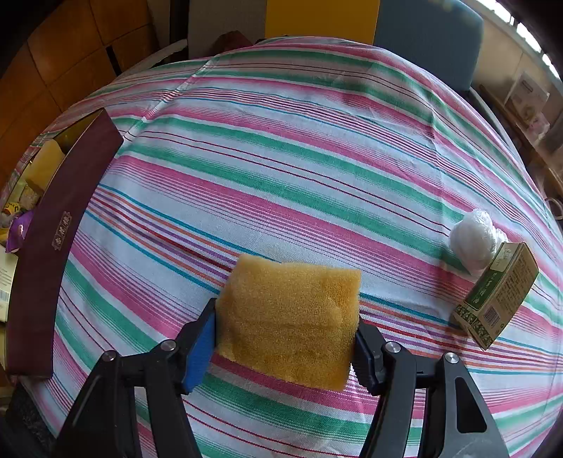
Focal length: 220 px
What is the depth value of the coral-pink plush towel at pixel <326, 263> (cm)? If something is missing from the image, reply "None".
None
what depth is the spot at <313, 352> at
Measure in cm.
8.6cm
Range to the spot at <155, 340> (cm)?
10.9cm
